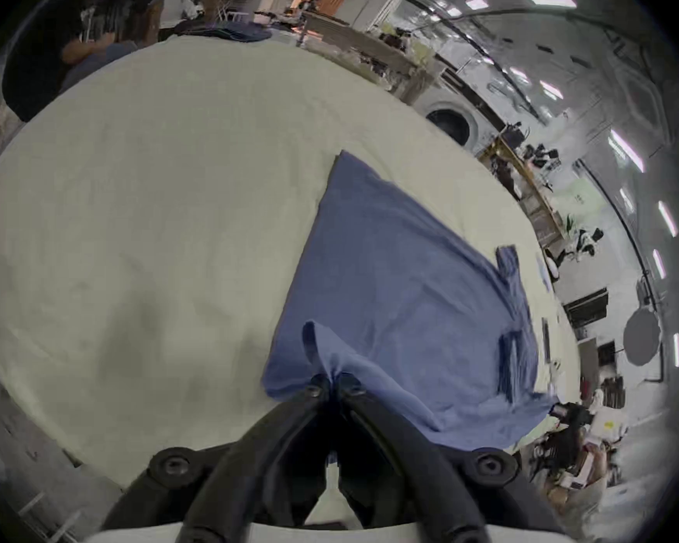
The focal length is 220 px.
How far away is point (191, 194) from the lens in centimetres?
18.4

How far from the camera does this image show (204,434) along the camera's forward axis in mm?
120

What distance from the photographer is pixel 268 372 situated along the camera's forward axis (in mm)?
165

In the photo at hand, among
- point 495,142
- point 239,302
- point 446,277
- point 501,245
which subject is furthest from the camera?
point 495,142

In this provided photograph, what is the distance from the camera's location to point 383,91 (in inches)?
26.61

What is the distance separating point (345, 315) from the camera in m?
0.222

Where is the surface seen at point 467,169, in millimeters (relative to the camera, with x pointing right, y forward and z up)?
(489, 693, 389)

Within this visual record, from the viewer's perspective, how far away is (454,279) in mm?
345

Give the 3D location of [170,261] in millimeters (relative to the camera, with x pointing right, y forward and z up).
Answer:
(-146, 155, 10)

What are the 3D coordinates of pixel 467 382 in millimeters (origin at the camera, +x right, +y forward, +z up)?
(204, 281, -172)

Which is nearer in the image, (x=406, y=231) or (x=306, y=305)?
(x=306, y=305)

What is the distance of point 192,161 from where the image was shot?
19.5 cm

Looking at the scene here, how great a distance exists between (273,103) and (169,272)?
333 mm

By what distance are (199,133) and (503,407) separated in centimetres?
65.2

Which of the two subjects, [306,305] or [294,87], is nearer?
[306,305]

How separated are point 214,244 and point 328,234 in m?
0.123

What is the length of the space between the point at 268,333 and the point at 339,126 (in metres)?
0.379

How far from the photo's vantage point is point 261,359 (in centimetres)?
16.7

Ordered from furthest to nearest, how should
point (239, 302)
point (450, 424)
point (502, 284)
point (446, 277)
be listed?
point (502, 284) → point (446, 277) → point (450, 424) → point (239, 302)

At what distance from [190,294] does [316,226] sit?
150 mm

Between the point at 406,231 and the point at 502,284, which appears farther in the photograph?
the point at 502,284

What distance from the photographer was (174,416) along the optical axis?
0.373ft

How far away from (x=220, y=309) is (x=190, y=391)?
7.4 centimetres
